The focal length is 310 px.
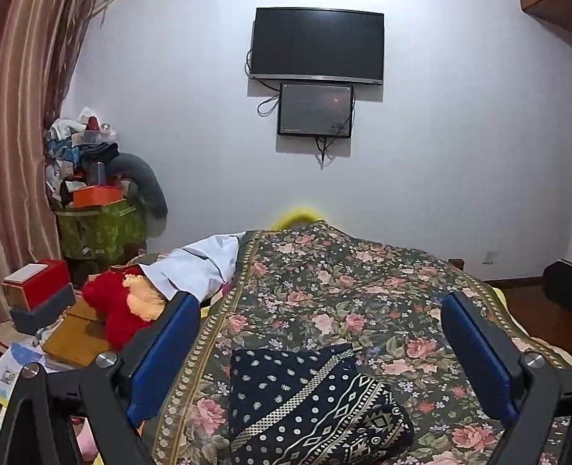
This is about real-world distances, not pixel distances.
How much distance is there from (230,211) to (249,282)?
3.520ft

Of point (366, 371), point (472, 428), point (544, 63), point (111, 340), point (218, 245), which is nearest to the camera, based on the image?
point (472, 428)

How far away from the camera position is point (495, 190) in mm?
1656

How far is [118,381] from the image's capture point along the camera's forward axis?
2.99 inches

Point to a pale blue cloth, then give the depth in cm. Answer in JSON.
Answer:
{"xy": [204, 262], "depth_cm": 92.4}

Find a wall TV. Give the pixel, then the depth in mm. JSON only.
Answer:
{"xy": [317, 45], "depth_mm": 1479}

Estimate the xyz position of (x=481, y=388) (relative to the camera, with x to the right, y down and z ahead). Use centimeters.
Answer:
(7.0, 6.0, 8.8)

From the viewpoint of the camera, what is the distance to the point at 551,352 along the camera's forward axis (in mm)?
419

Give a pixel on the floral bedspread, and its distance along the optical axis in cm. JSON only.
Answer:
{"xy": [370, 287], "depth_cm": 77.5}

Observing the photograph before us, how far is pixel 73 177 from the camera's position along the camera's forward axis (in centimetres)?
150.7

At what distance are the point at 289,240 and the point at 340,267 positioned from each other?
0.206m

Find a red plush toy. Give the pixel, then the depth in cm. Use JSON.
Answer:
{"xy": [128, 302], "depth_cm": 66.0}

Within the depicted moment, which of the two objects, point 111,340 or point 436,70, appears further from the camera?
point 436,70

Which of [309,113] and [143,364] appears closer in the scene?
[143,364]

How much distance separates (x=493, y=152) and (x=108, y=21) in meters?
2.796

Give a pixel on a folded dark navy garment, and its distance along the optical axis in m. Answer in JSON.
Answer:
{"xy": [315, 414], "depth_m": 0.355}

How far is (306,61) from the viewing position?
151.1 centimetres

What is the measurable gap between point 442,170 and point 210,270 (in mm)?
1466

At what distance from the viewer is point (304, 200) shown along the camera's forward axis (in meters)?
1.797

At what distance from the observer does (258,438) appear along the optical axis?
1.059ft

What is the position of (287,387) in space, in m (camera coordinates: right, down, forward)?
(-0.003, 0.214, 0.392)

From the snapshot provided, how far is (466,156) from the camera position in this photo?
161.9 centimetres
